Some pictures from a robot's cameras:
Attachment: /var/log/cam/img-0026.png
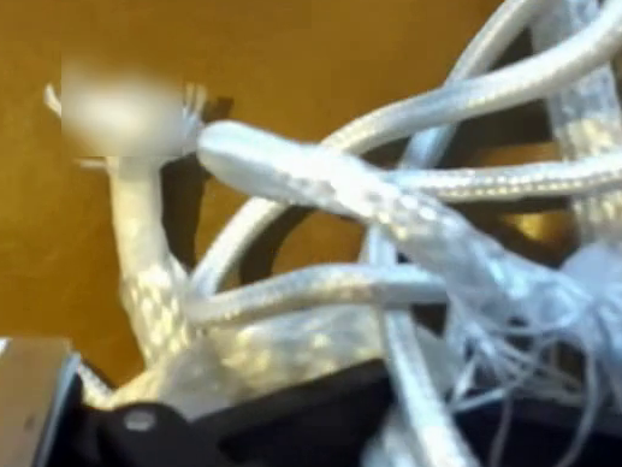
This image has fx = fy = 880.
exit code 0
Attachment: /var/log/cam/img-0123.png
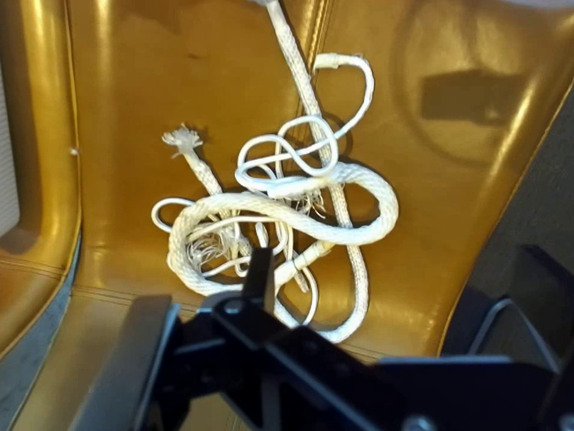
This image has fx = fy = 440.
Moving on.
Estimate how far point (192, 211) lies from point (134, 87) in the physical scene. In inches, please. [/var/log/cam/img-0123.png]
5.2 inches
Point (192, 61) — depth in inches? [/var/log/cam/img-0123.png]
16.3 inches
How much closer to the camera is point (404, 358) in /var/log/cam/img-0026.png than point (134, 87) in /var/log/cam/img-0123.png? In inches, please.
11.4 inches
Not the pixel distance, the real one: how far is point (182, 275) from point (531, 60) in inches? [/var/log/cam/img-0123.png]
15.9 inches
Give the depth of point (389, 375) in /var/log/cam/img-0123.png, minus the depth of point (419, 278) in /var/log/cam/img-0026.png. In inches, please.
-2.5 inches
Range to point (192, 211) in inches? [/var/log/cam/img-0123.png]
18.2 inches
